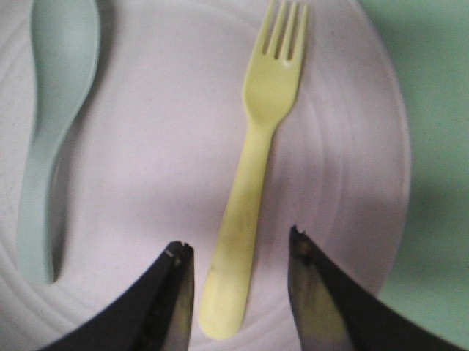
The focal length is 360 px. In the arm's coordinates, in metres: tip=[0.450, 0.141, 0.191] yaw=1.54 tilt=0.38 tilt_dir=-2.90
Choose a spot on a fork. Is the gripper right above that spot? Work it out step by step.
Fork: pixel (274, 69)
Where the gripper would land: (252, 235)
Error right in the picture ≈ 0.012 m
Error up in the picture ≈ 0.077 m
Picture right, in the arm's axes = (cos(yaw), sin(yaw)) = (cos(1.54), sin(1.54)) = (0.031, 1.000)
Picture up, in the arm's axes = (-sin(yaw), cos(yaw)) = (-1.000, 0.031)
Move = error right × picture right + error up × picture up = 0.012 × (0.031, 1.000) + 0.077 × (-1.000, 0.031) = (-0.077, 0.014) m
Target = tip + move = (0.450, 0.141) + (-0.077, 0.014) = (0.373, 0.155) m
Distance to move = √((-0.077)² + 0.014²) = 0.078 m
Lined up (within 0.02 m)? 0.078 ≥ 0.02, so no
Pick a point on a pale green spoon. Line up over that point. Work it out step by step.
Pale green spoon: pixel (64, 25)
Where the gripper would land: (252, 235)
Error right in the picture ≈ -0.081 m
Error up in the picture ≈ 0.098 m
Picture right, in the arm's axes = (cos(yaw), sin(yaw)) = (cos(1.54), sin(1.54)) = (0.031, 1.000)
Picture up, in the arm's axes = (-sin(yaw), cos(yaw)) = (-1.000, 0.031)
Move = error right × picture right + error up × picture up = -0.081 × (0.031, 1.000) + 0.098 × (-1.000, 0.031) = (-0.101, -0.078) m
Target = tip + move = (0.450, 0.141) + (-0.101, -0.078) = (0.349, 0.063) m
Distance to move = √((-0.101)² + (-0.078)²) = 0.128 m
Lined up already (within 0.02 m)? 0.128 ≥ 0.02, so no
